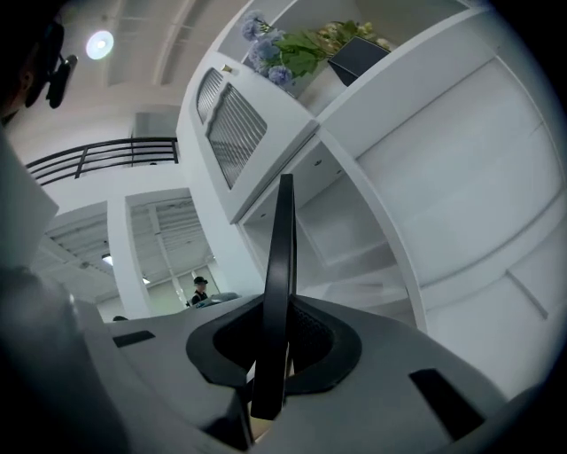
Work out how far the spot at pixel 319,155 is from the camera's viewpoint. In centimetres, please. Approximately 20.3 centimetres.
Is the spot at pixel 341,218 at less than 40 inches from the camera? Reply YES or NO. YES
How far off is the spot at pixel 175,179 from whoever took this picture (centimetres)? The camera is 141.4 centimetres from the spot at pixel 175,179.
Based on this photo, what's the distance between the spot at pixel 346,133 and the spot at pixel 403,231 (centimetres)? Approximately 29.9 centimetres.
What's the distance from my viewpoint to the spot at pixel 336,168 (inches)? Approximately 11.4 inches.
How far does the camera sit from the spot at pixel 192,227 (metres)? Roughly 2.651 metres from the viewpoint.
